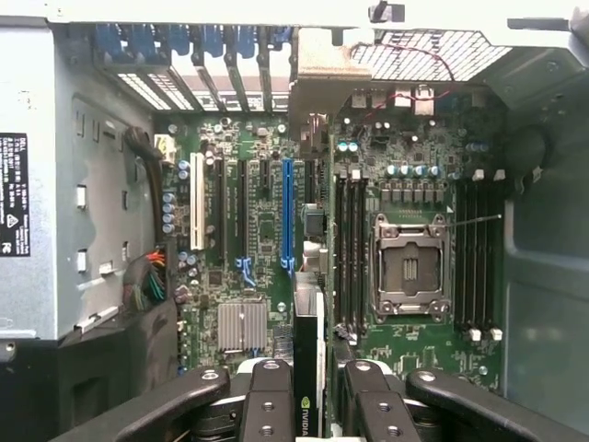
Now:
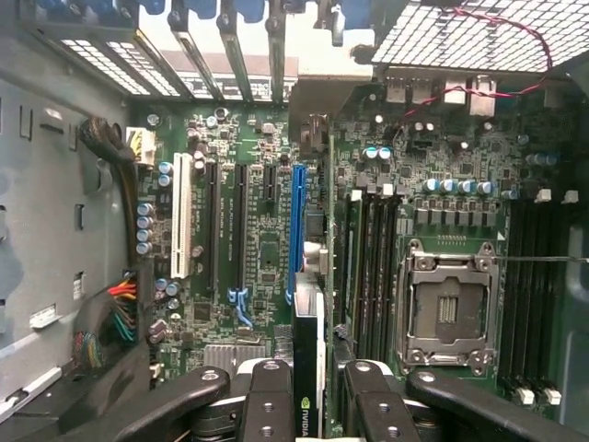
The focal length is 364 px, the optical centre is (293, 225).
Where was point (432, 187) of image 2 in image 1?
[391, 172]
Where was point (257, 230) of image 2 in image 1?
[256, 211]
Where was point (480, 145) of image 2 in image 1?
[429, 138]
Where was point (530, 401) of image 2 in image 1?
[478, 338]
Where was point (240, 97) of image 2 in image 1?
[240, 108]
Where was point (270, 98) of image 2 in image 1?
[262, 109]
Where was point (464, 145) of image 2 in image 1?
[414, 138]
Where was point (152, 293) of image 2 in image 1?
[176, 263]
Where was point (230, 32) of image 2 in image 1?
[232, 65]
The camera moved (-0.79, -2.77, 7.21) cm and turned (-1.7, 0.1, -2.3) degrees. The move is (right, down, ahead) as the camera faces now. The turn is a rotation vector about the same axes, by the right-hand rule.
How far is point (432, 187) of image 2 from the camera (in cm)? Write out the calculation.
Match in image 1: (391, 172)
Lens distortion: small
Without the rotation = (391, 172) rotated by (1.7, -0.1, 2.3) degrees = (393, 165)
Shift in x = 393 − 432 = -39 px
Pixels from centre = 393 − 293 = 100 px
Depth = (focal length × move right − pixels from centre × move ahead) ÷ shift = (364 × (-0.79) − 100 × 7.21) ÷ (-39) = (-287.56 − 721) ÷ (-39) = -1008.56 ÷ (-39) = 25.9 cm
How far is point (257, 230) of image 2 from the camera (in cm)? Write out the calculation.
Match in image 1: (256, 211)
Lens distortion: small
Without the rotation = (256, 211) rotated by (1.7, -0.1, 2.3) degrees = (256, 199)
Shift in y = 199 − 230 = -31 px
Pixels from centre = 199 − 225 = -26 px
Depth = (focal length × move down − pixels from centre × move ahead) ÷ shift = (364 × (-2.77) − (-26) × 7.21) ÷ (-31) = (-1008.28 − (-187.46)) ÷ (-31) = -820.82 ÷ (-31) = 26.5 cm
